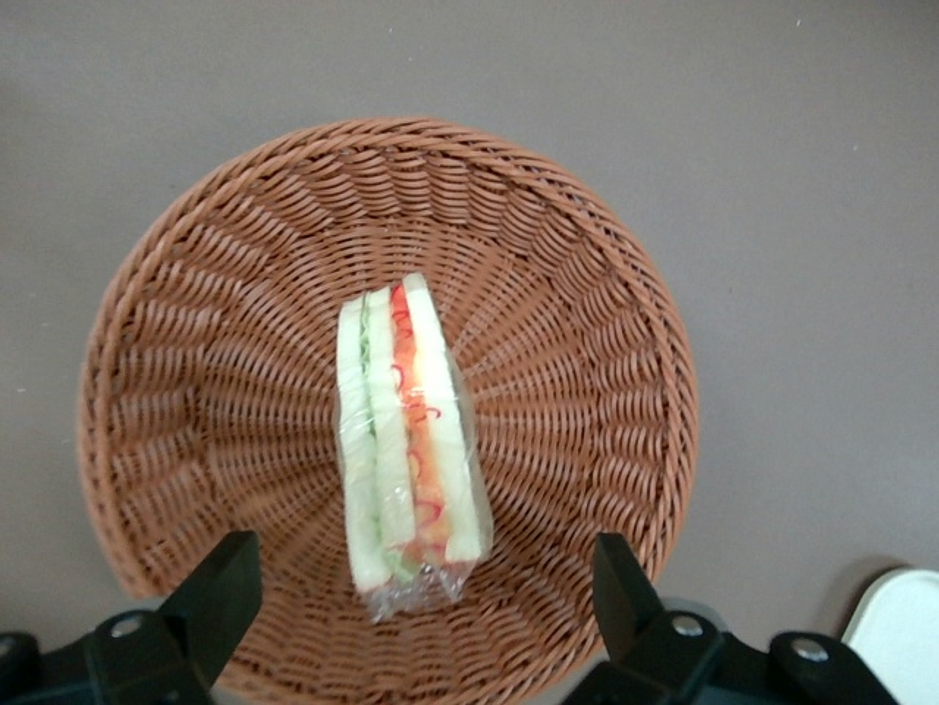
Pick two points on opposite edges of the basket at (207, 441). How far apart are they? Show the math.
Physical size ≈ 29.0 cm
Opposite edges: (79, 411), (696, 411)
Size in the image = 696 - 79 = 617 px
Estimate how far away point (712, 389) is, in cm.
33.3
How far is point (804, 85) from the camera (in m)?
0.33
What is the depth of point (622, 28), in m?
0.32
